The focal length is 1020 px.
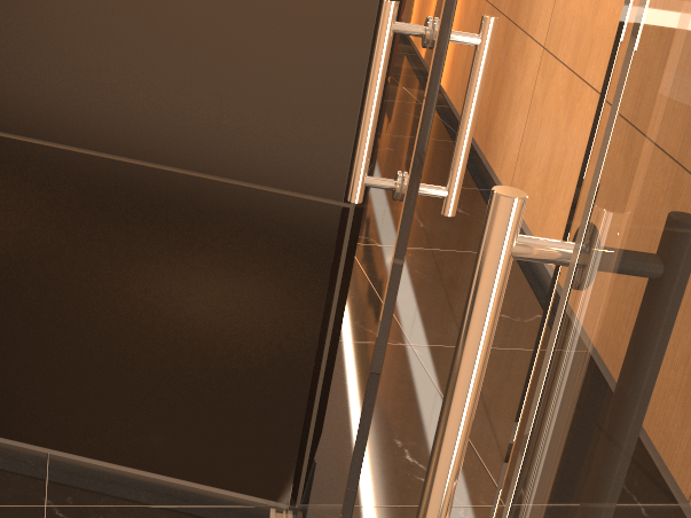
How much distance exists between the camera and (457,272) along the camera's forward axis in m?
4.73

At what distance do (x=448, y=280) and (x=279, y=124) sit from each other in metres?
2.33

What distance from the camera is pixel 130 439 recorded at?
278 cm

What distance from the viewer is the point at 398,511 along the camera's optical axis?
9.63 ft

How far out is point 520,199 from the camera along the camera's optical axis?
0.67 metres

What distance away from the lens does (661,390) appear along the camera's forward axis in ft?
1.63

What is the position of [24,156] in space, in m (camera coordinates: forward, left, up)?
(2.53, 0.81, 0.26)

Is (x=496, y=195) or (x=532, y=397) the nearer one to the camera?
(x=496, y=195)

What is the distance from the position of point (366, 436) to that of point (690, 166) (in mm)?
1250

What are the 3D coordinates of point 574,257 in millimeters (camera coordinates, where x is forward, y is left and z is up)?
(645, -145, 1)

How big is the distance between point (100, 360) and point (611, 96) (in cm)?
220

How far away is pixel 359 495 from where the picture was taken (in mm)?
2975

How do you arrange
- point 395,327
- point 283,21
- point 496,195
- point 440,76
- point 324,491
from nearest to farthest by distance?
point 496,195, point 440,76, point 324,491, point 283,21, point 395,327

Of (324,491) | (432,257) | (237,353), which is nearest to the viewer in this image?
(324,491)

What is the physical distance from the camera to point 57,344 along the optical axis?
8.87 ft

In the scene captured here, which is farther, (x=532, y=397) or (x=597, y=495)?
(x=532, y=397)

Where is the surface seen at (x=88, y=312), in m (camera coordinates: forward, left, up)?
(2.66, 0.67, -0.14)

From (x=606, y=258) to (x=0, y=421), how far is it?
2529 mm

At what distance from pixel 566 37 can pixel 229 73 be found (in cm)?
297

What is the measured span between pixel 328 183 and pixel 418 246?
2.53 m

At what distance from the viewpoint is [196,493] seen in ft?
9.35

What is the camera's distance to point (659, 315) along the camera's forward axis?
508mm
